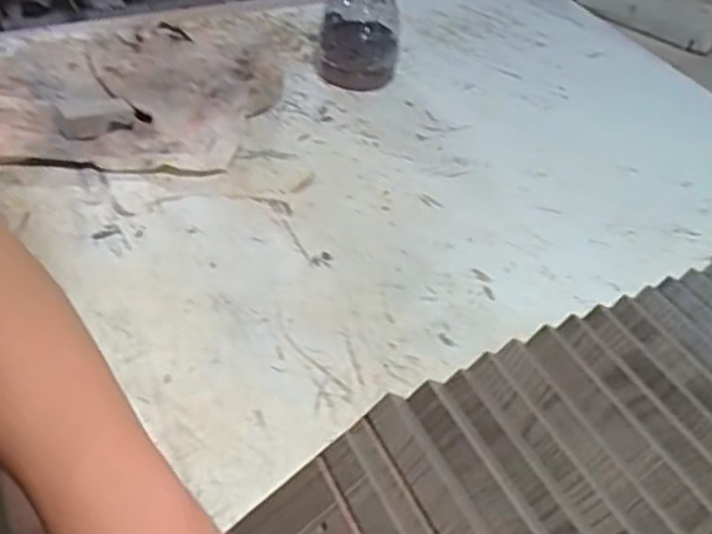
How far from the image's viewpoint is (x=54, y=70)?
0.812m

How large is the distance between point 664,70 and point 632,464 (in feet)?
2.412

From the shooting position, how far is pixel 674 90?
3.028 feet

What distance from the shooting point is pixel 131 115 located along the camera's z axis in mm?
745

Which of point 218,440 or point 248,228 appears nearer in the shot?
point 218,440

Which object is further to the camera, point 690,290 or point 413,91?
point 413,91

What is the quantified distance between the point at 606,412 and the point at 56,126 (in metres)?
0.600

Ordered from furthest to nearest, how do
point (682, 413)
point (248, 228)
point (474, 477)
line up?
point (248, 228) > point (682, 413) > point (474, 477)

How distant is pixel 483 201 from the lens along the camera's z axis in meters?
0.715

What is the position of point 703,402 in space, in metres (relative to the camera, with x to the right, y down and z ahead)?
(0.189, 0.073, 0.401)

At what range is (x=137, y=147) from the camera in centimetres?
71.6

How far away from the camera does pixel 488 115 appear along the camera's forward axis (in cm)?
88.3

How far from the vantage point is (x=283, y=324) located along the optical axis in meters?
0.570

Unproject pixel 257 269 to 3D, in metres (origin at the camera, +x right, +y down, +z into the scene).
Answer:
(-0.085, 0.002, 0.612)

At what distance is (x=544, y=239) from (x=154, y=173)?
1.240 feet

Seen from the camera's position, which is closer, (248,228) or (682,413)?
(682,413)

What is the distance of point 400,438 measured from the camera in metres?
0.372

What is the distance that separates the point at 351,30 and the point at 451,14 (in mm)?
252

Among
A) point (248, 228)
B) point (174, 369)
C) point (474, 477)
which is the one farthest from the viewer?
point (248, 228)

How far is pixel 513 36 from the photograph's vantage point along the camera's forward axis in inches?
40.44

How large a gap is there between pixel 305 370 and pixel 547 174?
1.252 ft

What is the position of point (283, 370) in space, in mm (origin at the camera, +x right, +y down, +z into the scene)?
(-54, 77, 534)

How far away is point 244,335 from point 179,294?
0.068 metres
